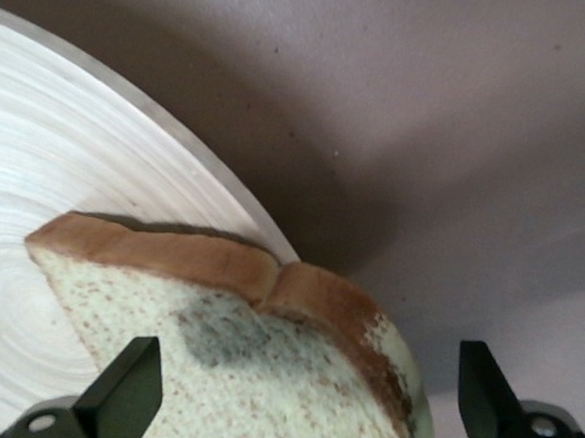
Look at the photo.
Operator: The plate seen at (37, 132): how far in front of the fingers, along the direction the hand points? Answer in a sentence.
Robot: Depth-wise, along the approach, the plate lies in front of the fingers by 1.5 cm.
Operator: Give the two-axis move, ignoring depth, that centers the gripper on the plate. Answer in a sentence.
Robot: The planar move that aligns the end effector with the plate is 9.4 cm left and 7.0 cm up.
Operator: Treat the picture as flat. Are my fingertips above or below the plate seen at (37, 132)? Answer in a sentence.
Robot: In the picture, the fingertips are below the plate seen at (37, 132).
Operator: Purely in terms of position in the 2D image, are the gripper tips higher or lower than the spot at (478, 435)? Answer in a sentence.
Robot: The gripper tips are higher in the 2D image.
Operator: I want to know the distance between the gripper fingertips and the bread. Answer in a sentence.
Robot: Measured at the fingertips, my distance to the bread is 2.6 cm.
